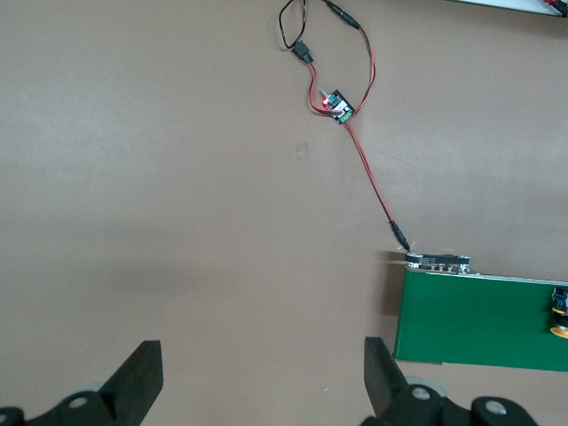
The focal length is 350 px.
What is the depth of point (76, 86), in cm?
56.3
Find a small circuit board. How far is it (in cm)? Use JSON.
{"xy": [334, 102], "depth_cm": 57.9}
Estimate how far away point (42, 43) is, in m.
0.553
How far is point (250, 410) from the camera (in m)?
0.633
